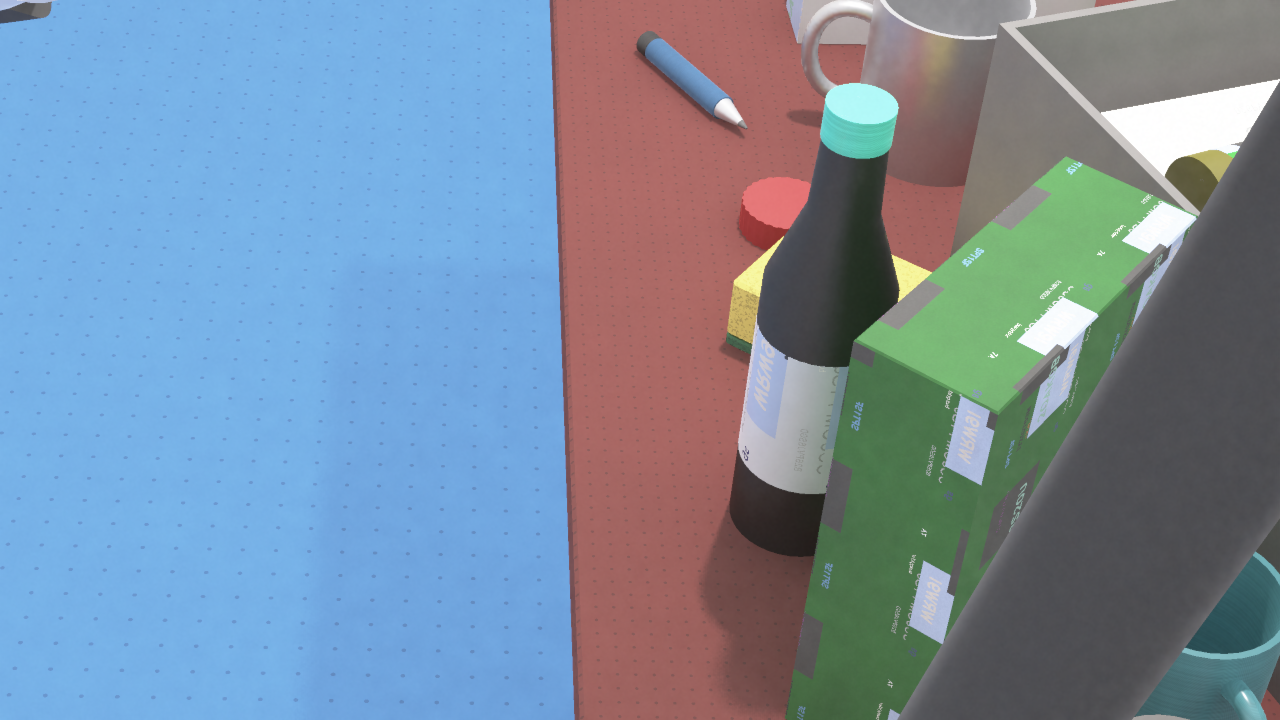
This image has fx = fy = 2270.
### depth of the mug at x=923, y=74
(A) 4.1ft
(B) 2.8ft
(A) 4.1ft

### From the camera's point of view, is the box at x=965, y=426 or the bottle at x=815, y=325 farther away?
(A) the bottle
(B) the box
(A) the bottle

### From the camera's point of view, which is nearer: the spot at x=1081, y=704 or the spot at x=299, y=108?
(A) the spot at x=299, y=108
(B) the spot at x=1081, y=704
(B) the spot at x=1081, y=704

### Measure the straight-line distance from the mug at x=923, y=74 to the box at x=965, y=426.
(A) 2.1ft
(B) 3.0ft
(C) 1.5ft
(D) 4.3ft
(C) 1.5ft

